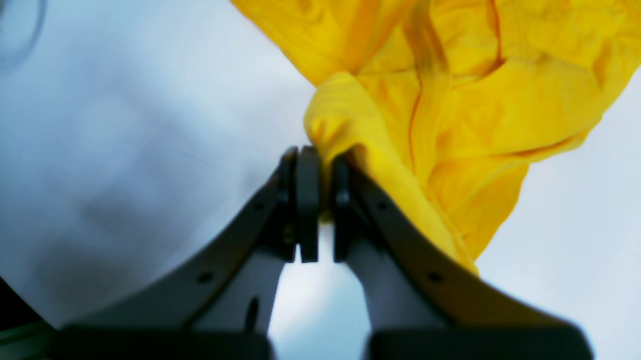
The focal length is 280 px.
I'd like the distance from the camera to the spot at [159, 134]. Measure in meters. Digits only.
0.238
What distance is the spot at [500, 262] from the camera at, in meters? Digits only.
0.211
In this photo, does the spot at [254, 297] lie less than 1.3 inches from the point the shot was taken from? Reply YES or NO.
NO
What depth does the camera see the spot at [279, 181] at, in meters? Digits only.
0.094
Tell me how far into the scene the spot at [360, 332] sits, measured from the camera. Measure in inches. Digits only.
8.3
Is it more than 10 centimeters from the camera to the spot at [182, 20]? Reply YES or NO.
YES
